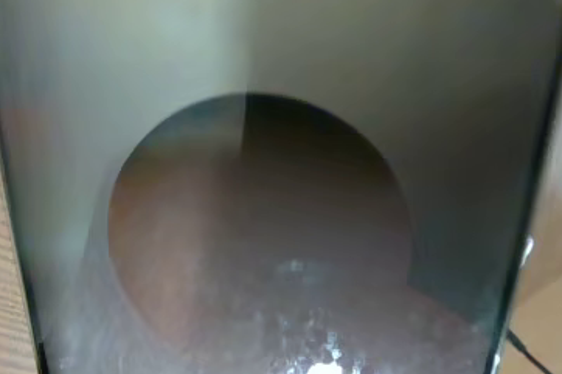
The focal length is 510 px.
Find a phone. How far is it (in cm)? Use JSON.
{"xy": [274, 117], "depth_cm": 7.1}
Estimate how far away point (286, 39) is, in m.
0.068
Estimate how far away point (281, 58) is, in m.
0.068
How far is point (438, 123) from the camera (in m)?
0.071
